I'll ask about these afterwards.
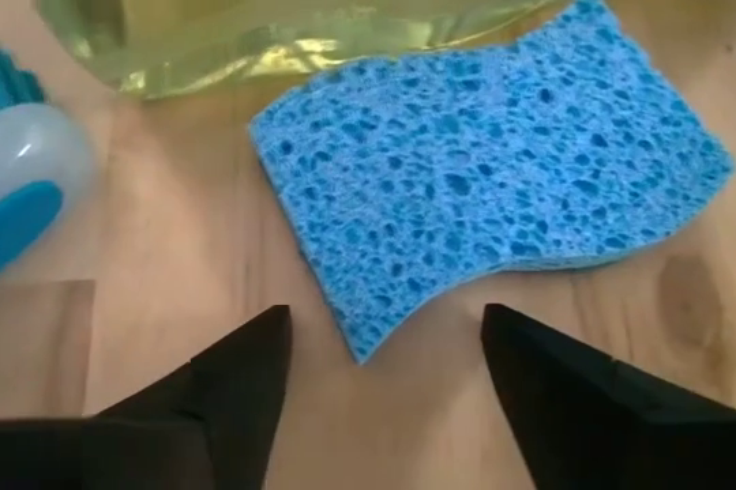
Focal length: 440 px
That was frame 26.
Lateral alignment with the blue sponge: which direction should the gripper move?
right
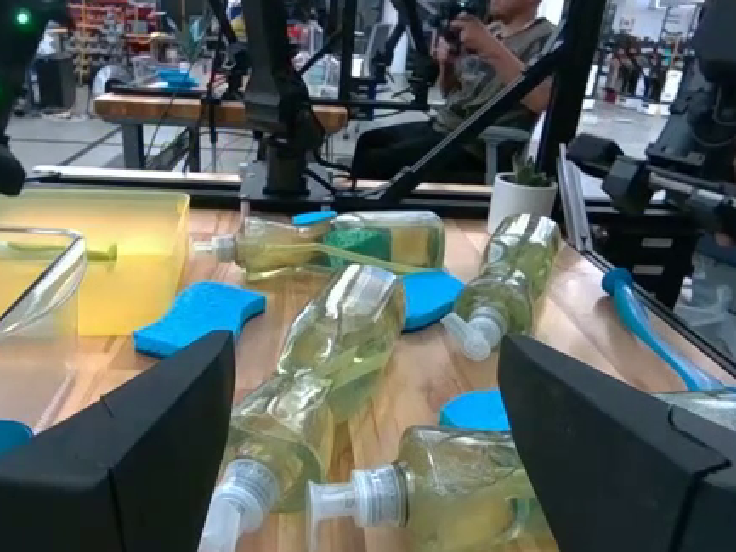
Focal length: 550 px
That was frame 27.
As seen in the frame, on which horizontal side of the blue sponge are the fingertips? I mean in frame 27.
right
